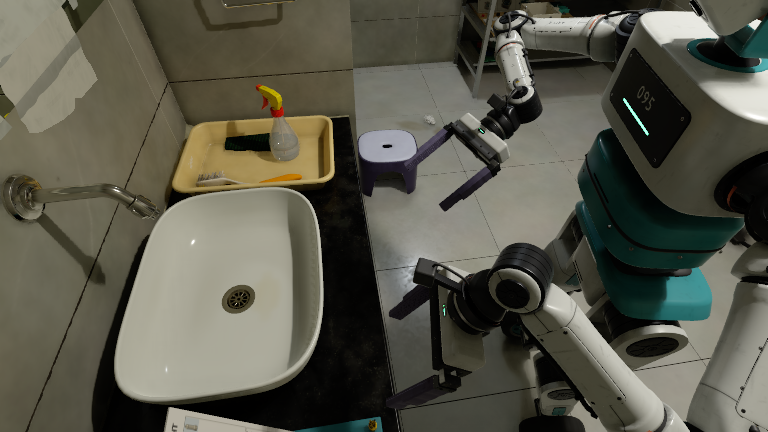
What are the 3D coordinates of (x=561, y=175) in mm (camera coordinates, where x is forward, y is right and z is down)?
(2334, 1056, -241)

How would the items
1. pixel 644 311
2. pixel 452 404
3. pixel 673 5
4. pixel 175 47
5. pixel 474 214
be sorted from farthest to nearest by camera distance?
1. pixel 673 5
2. pixel 474 214
3. pixel 452 404
4. pixel 175 47
5. pixel 644 311

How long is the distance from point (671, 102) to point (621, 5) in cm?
307.3

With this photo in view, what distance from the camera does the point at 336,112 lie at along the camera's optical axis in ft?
4.352

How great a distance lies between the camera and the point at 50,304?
0.614 meters

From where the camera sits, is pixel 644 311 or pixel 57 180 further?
pixel 644 311

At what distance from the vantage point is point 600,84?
3.030 m

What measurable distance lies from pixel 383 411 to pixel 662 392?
4.507ft

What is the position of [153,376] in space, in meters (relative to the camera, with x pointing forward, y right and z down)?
(0.706, -0.415, 0.289)

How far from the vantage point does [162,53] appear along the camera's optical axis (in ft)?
3.609

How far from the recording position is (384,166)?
2.038 metres

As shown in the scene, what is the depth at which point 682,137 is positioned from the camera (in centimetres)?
53.4

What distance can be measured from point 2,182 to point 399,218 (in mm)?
1669

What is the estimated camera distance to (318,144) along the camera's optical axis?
4.050 feet

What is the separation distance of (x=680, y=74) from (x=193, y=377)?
92.7cm

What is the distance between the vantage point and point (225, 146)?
1208 mm

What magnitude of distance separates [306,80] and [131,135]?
0.520 m

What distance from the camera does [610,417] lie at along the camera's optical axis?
0.423 m

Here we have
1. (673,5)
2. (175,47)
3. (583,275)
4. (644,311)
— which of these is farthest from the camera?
(673,5)

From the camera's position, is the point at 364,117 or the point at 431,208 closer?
the point at 431,208

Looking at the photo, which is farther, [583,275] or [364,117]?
[364,117]

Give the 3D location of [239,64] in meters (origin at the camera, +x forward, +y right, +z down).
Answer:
(1.156, -0.426, -0.446)

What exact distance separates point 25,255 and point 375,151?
64.27 inches
